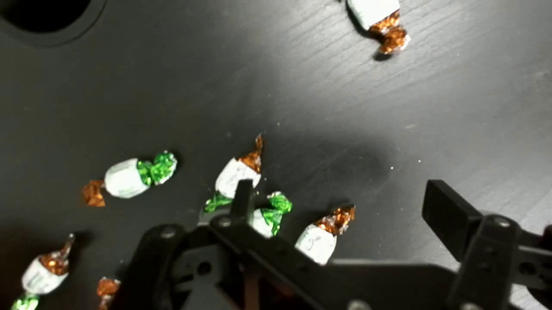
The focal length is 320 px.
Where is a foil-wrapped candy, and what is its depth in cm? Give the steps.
Location: (46, 272)
Endpoints: (33, 261), (57, 287)
Apparent size = √((57 − 33)² + (287 − 261)²) = 35 px
Actual size ≈ 2.2 cm
Distance from the camera = focal length × actual size / apparent size = 320 × 2.2 / 35 = 20.1 cm
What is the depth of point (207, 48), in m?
0.188
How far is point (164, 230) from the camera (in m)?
0.106
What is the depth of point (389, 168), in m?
0.190
